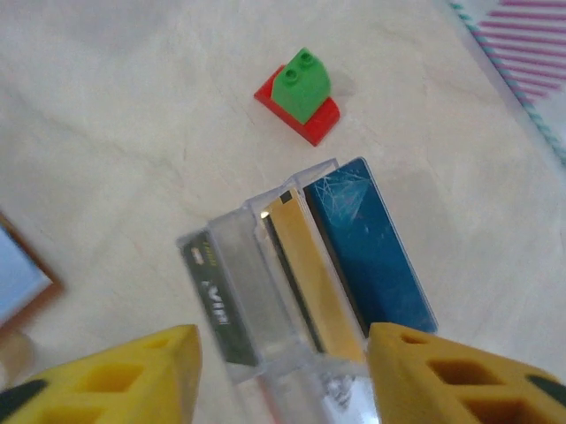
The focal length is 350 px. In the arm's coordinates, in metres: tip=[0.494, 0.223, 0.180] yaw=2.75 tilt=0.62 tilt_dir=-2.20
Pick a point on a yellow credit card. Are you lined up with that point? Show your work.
Yellow credit card: at (314, 265)
Spot straight below the gripper: (252, 301)
Error right in the picture: about 0.027 m
Error up in the picture: about 0.021 m
Picture right, in the arm's axes = (cos(yaw), sin(yaw)) = (cos(2.75), sin(2.75)) = (-0.924, 0.382)
Picture up, in the arm's axes = (-sin(yaw), cos(yaw)) = (-0.382, -0.924)
Move = error right * picture right + error up * picture up = 0.027 * (-0.924, 0.382) + 0.021 * (-0.382, -0.924) = (-0.033, -0.009) m
Goal = tip + move = (0.494, 0.223) + (-0.033, -0.009) = (0.461, 0.214) m
Length of the move = sqrt((-0.033)^2 + (-0.009)^2) = 0.034 m
Lined up (within 0.02 m)? 0.034 >= 0.02, so no
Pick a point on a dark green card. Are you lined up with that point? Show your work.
Dark green card: at (210, 296)
Spot straight below the gripper: (252, 301)
Error right in the picture: about -0.025 m
Error up in the picture: about 0.001 m
Picture right, in the arm's axes = (cos(yaw), sin(yaw)) = (cos(2.75), sin(2.75)) = (-0.924, 0.382)
Picture up, in the arm's axes = (-sin(yaw), cos(yaw)) = (-0.382, -0.924)
Move = error right * picture right + error up * picture up = -0.025 * (-0.924, 0.382) + 0.001 * (-0.382, -0.924) = (0.023, -0.010) m
Goal = tip + move = (0.494, 0.223) + (0.023, -0.010) = (0.517, 0.213) m
Length of the move = sqrt(0.023^2 + (-0.010)^2) = 0.025 m
Lined up (within 0.02 m)? 0.025 >= 0.02, so no
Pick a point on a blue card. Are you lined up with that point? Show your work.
Blue card: at (367, 243)
Spot straight below the gripper: (252, 301)
Error right in the picture: about 0.049 m
Error up in the picture: about 0.030 m
Picture right, in the arm's axes = (cos(yaw), sin(yaw)) = (cos(2.75), sin(2.75)) = (-0.924, 0.382)
Picture up, in the arm's axes = (-sin(yaw), cos(yaw)) = (-0.382, -0.924)
Move = error right * picture right + error up * picture up = 0.049 * (-0.924, 0.382) + 0.030 * (-0.382, -0.924) = (-0.057, -0.009) m
Goal = tip + move = (0.494, 0.223) + (-0.057, -0.009) = (0.437, 0.214) m
Length of the move = sqrt((-0.057)^2 + (-0.009)^2) = 0.058 m
Lined up (within 0.02 m)? 0.058 >= 0.02, so no
